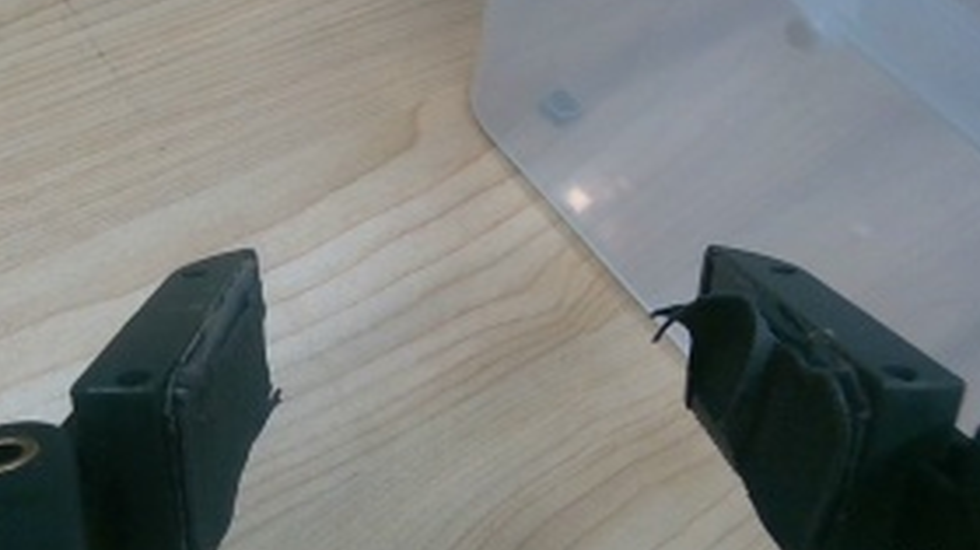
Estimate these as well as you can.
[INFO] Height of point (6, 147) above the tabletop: 0 millimeters.
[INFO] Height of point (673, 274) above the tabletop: 17 millimeters.
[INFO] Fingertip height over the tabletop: 59 millimeters.
